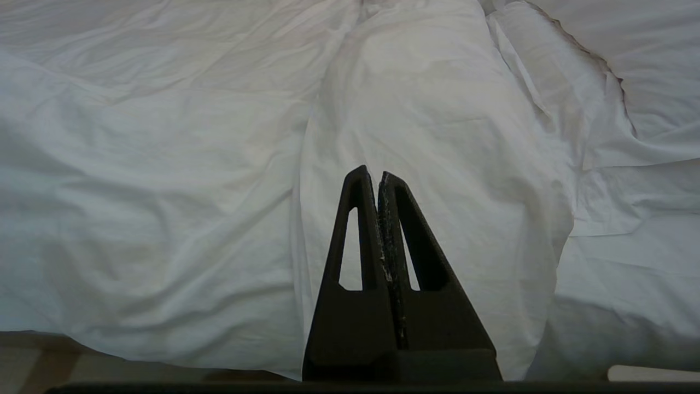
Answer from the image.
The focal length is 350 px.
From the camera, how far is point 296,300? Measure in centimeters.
approx. 38.3 centimeters
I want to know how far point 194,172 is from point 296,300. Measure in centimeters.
approx. 19.9 centimeters
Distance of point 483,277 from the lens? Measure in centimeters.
approx. 36.9 centimeters
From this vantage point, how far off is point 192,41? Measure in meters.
approx. 0.833 meters
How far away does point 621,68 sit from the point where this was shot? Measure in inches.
approx. 20.2 inches
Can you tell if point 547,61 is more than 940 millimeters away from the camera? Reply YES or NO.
NO
